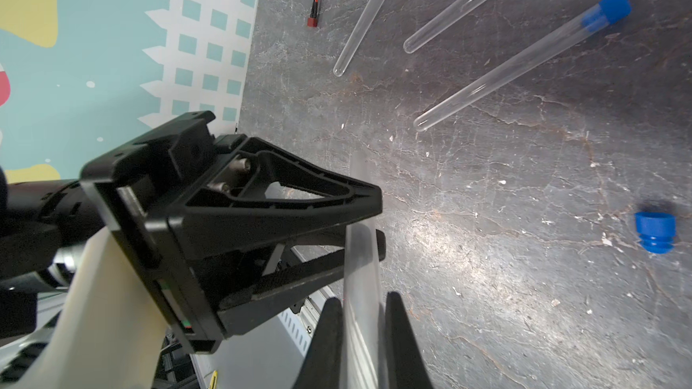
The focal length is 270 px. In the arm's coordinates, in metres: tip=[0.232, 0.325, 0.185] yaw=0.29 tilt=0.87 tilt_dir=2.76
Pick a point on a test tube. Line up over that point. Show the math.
Test tube: at (361, 265)
Going straight down, the gripper lands at: (500, 238)
Gap right in the picture ≈ -0.002 m
Gap up in the picture ≈ 0.016 m (measured in the arm's xy plane; from this camera angle, the point appears below the landing spot)
Picture right, in the arm's axes = (cos(yaw), sin(yaw)) = (cos(0.29), sin(0.29)) = (0.958, 0.286)
Picture up, in the arm's axes = (-sin(yaw), cos(yaw)) = (-0.286, 0.958)
Move = gap right * picture right + gap up * picture up = -0.002 * (0.958, 0.286) + 0.016 * (-0.286, 0.958) = (-0.006, 0.015) m
New position = tip + move = (0.232, 0.325) + (-0.006, 0.015) = (0.226, 0.340) m
Length of the move = sqrt((-0.006)^2 + 0.015^2) = 0.016 m
Lined up already (within 0.02 m)? 0.016 < 0.02, so yes
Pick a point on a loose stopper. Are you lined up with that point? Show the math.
Loose stopper: at (654, 232)
Going straight down, the gripper lands at: (500, 238)
Gap right in the picture ≈ 0.086 m
Gap up in the picture ≈ 0.018 m
Picture right, in the arm's axes = (cos(yaw), sin(yaw)) = (cos(0.29), sin(0.29)) = (0.958, 0.286)
Picture up, in the arm's axes = (-sin(yaw), cos(yaw)) = (-0.286, 0.958)
Move = gap right * picture right + gap up * picture up = 0.086 * (0.958, 0.286) + 0.018 * (-0.286, 0.958) = (0.077, 0.042) m
New position = tip + move = (0.232, 0.325) + (0.077, 0.042) = (0.309, 0.367) m
Length of the move = sqrt(0.077^2 + 0.042^2) = 0.088 m
Lined up (within 0.02 m)? 0.088 >= 0.02, so no
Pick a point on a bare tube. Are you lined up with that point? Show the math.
Bare tube: at (373, 4)
Going straight down, the gripper lands at: (500, 238)
Gap right in the picture ≈ -0.131 m
Gap up in the picture ≈ 0.235 m
Picture right, in the arm's axes = (cos(yaw), sin(yaw)) = (cos(0.29), sin(0.29)) = (0.958, 0.286)
Picture up, in the arm's axes = (-sin(yaw), cos(yaw)) = (-0.286, 0.958)
Move = gap right * picture right + gap up * picture up = -0.131 * (0.958, 0.286) + 0.235 * (-0.286, 0.958) = (-0.193, 0.188) m
New position = tip + move = (0.232, 0.325) + (-0.193, 0.188) = (0.039, 0.513) m
Length of the move = sqrt((-0.193)^2 + 0.188^2) = 0.269 m
Lined up (within 0.02 m)? 0.269 >= 0.02, so no
